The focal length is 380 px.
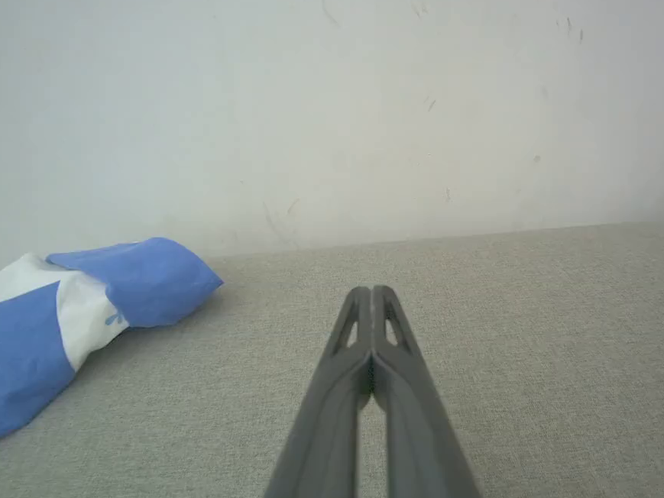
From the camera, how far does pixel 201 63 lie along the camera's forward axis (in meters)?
0.453

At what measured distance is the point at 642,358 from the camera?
228 mm

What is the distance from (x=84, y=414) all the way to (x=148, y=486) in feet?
0.292

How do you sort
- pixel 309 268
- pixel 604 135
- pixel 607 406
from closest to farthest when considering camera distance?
1. pixel 607 406
2. pixel 309 268
3. pixel 604 135

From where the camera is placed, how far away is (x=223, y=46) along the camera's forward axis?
0.441 metres

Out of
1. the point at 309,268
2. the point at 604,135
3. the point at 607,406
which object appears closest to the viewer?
the point at 607,406

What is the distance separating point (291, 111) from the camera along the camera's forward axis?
481mm

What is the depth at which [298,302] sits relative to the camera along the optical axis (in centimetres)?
34.3

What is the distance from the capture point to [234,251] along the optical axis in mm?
609

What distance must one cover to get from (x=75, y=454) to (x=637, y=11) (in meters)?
0.681

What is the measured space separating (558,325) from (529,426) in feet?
0.305

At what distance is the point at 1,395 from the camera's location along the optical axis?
272 mm

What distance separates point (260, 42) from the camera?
1.430 ft

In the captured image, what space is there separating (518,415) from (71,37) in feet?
1.891

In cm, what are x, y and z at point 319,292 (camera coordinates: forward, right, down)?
(35.0, -1.2, 4.1)

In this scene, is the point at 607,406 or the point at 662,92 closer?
the point at 607,406

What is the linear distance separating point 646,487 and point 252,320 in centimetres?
28.9

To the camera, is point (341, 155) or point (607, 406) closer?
point (607, 406)

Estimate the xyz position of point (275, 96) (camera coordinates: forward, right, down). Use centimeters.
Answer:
(47.1, -6.9, -18.8)

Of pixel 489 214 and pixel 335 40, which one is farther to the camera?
pixel 489 214

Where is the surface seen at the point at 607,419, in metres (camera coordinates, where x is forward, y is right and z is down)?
(0.200, 0.162, 0.102)

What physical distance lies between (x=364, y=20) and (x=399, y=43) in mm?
47

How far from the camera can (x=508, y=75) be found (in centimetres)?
43.9
